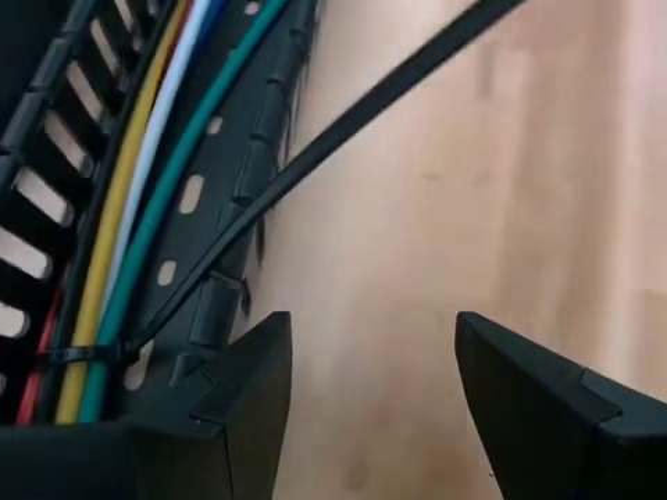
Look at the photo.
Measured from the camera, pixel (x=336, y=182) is 0.131 metres away.
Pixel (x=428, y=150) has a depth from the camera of 0.138 metres.
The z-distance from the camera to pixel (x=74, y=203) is 0.122 metres.
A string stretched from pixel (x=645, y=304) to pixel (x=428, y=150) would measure 0.079 metres.
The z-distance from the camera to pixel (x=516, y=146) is 0.142 metres.
